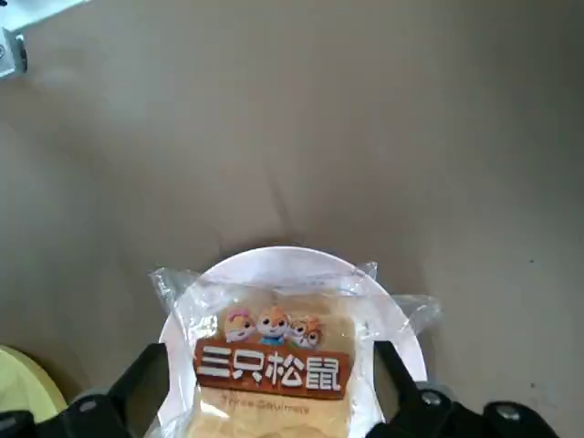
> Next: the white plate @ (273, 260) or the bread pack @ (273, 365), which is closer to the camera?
The bread pack is closest.
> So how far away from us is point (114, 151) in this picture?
11.2 inches.
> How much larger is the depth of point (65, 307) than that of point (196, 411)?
Approximately 4.7 inches.
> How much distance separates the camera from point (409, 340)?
That's 9.1 inches.
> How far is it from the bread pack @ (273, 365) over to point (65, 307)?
It comes to 8.4 inches.
